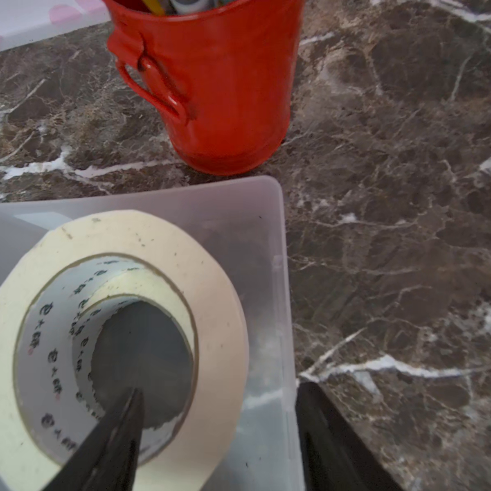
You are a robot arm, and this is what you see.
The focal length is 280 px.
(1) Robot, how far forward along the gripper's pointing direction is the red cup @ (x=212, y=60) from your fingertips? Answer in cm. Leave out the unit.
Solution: 6.7
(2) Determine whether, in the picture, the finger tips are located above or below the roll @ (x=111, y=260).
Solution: below
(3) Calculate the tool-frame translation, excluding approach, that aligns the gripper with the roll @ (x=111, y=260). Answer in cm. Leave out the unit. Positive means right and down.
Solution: [-4.7, -2.7]
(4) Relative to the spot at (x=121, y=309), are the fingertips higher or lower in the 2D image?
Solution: lower
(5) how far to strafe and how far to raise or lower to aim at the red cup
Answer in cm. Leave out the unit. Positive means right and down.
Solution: [-0.1, -10.1]
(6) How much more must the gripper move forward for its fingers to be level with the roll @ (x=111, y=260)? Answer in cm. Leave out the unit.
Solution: 4.7
